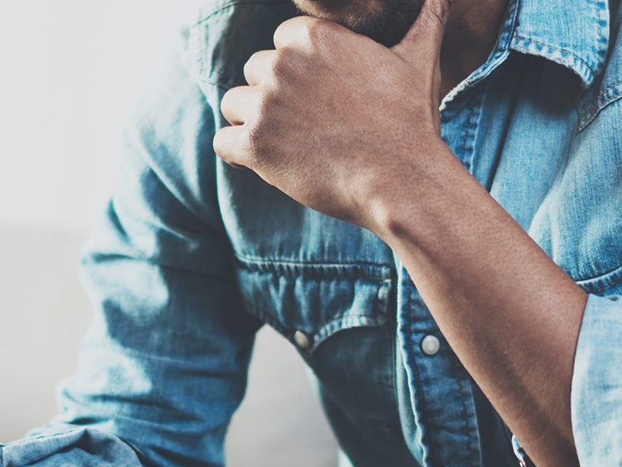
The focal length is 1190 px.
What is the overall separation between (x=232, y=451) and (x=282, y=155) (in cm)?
69

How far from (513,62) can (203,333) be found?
1.14 feet

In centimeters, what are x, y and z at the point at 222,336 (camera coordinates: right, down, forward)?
(-8, 9, 106)

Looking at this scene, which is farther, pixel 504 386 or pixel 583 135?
pixel 583 135

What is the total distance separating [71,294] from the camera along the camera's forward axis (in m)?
1.50

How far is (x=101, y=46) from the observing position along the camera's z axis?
232cm

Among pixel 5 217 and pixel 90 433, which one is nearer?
pixel 90 433

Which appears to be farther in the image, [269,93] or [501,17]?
[501,17]

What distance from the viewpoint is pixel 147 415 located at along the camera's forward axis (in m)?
1.00

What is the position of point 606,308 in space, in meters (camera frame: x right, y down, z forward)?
(0.17, 0.04, 0.71)

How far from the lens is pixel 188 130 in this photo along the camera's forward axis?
1.04 meters

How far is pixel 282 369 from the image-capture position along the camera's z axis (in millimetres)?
1441

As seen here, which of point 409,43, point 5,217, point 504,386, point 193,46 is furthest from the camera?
point 5,217

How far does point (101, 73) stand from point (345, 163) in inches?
64.4

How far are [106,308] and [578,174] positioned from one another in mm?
426

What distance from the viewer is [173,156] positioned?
1.05 meters

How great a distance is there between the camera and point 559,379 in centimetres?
71

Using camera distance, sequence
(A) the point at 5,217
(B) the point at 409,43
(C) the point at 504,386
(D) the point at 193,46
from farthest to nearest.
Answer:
(A) the point at 5,217, (D) the point at 193,46, (B) the point at 409,43, (C) the point at 504,386

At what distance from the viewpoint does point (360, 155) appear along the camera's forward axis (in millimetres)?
768

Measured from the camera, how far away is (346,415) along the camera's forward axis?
3.56ft

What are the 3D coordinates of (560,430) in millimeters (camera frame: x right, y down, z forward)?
(149, 118, 721)

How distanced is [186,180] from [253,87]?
0.20 meters

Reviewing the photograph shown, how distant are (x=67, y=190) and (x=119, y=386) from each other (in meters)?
1.39
